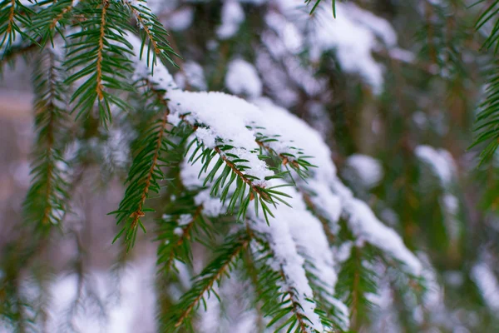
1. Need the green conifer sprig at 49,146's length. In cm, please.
17.1
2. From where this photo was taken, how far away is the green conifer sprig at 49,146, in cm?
37.6
